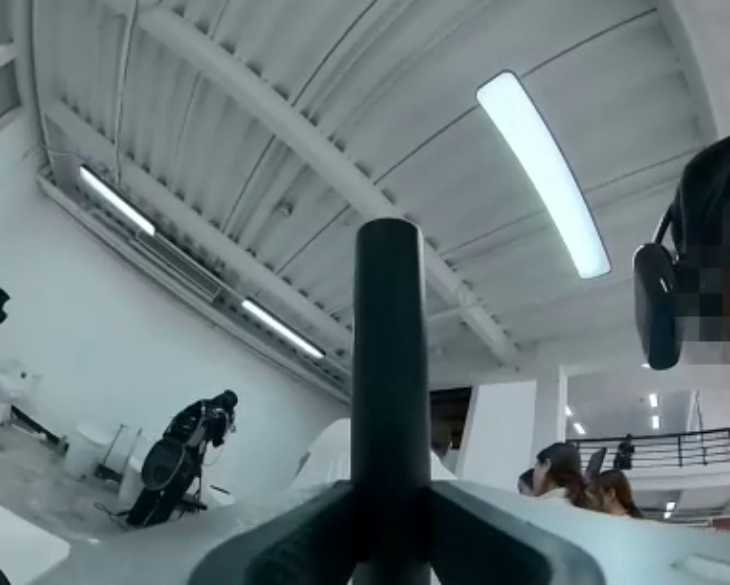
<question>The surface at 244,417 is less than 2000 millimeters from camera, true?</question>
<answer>No</answer>
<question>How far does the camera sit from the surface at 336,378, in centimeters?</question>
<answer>476.7 centimeters.</answer>
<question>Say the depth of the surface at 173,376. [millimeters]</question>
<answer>3422 millimeters.</answer>
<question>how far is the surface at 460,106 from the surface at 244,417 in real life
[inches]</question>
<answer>That's roughly 171.0 inches.</answer>
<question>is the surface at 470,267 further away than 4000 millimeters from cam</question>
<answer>No</answer>
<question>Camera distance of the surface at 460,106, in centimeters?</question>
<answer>Around 139.5 centimeters.</answer>
